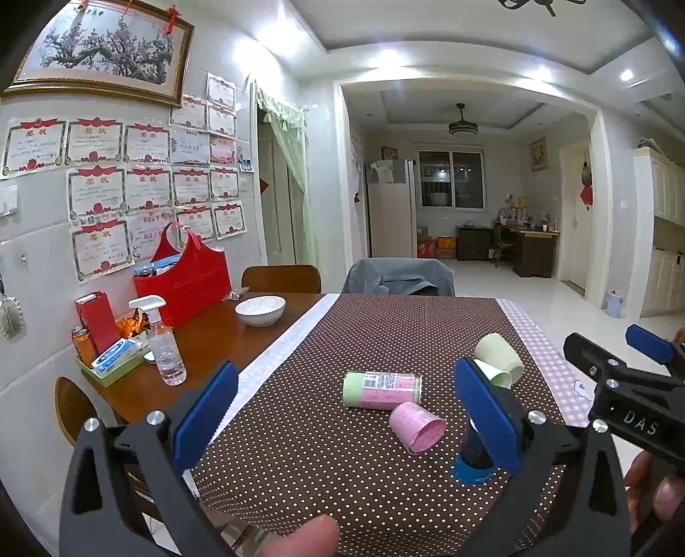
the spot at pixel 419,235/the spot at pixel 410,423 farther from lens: the spot at pixel 419,235
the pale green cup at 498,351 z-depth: 45cm
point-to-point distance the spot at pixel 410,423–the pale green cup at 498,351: 25cm
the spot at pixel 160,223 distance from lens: 92cm
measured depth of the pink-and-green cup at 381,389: 41cm
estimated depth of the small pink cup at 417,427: 32cm
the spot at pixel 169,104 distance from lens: 79cm
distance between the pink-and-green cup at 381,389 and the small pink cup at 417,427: 10cm
